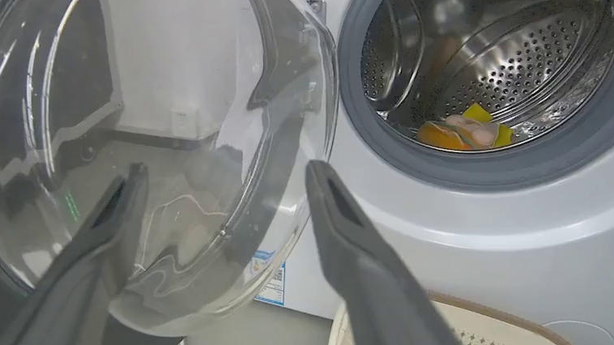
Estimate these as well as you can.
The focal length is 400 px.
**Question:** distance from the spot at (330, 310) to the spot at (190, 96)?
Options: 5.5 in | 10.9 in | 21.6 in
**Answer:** 21.6 in

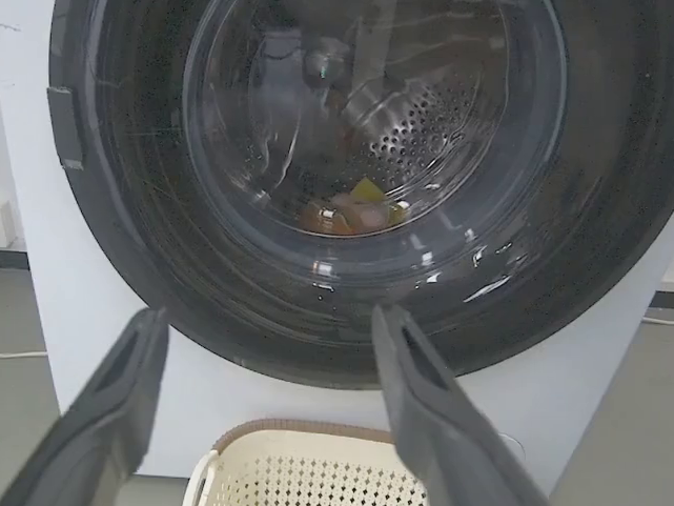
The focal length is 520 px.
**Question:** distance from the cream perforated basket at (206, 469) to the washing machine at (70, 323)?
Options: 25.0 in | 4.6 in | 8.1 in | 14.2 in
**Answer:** 8.1 in

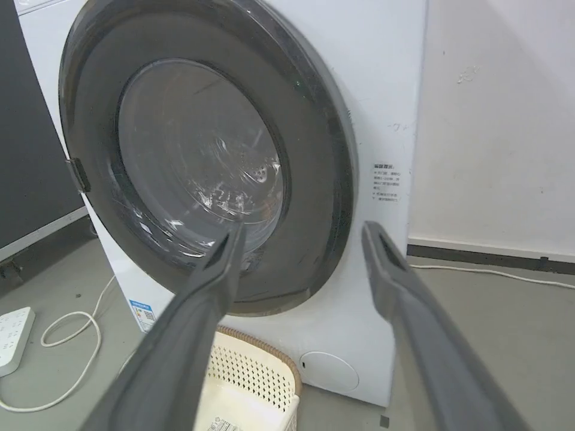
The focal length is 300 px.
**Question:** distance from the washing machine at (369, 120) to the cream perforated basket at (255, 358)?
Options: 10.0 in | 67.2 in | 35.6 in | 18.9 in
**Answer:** 18.9 in

